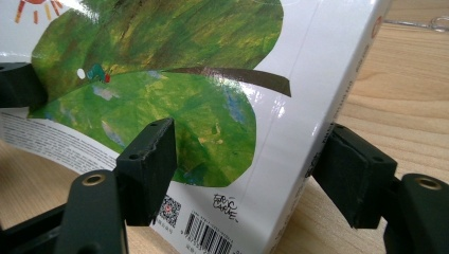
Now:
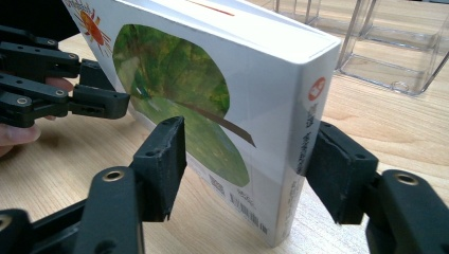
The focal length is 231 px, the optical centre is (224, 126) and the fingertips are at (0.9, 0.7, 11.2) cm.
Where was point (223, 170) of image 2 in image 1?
[203, 166]
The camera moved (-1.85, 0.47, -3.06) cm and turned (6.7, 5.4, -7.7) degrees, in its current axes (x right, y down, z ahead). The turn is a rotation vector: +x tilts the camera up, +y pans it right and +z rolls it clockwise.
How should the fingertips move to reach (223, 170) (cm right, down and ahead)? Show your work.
In image 1: (203, 166)
Lens distortion: small
Without the rotation = (203, 166) rotated by (-6.7, -5.4, 7.7) degrees = (173, 190)
Parallax in x = 173 - 223 = -50 px
Pixels from centre = 173 - 224 = -51 px
Depth = (focal length * move right - pixels from centre * move ahead) / parallax = (231 * (-1.85) - (-51) * (-3.06)) / (-50) = (-427.35 - 156.06) / (-50) = -583.41 / (-50) = 11.7 cm
Right of the camera = (x - centre x) * depth / focal length = (223 - 224) * 11.7 / 231 = -0.1 cm
Down from the camera = (y - centre y) * depth / focal length = (170 - 126) * 11.7 / 231 = 2.2 cm
Offset = (right, down, depth) - fingertips = (-0.1, 2.2, 11.7) - (0.9, 0.7, 11.2) = (-1.0, 1.5, 0.5) cm
Would the fingertips close on that exact spot? maybe
